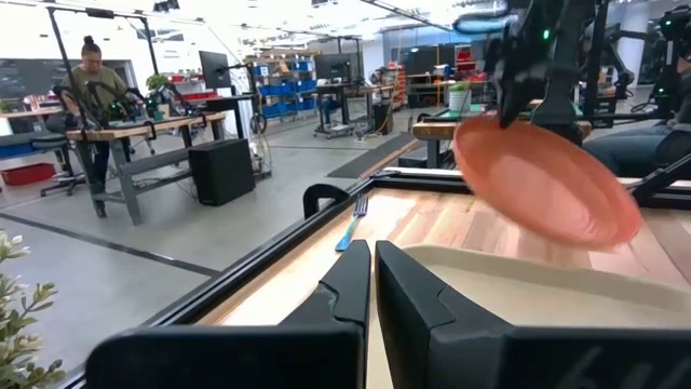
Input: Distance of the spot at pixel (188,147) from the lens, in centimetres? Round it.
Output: 332 cm.
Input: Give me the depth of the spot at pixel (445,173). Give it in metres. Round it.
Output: 0.83 m.
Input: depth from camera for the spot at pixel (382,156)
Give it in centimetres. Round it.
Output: 445 cm.
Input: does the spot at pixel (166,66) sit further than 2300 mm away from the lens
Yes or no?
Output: Yes.
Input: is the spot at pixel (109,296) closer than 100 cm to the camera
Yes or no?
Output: No.
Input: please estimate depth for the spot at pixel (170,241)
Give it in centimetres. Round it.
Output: 261 cm.
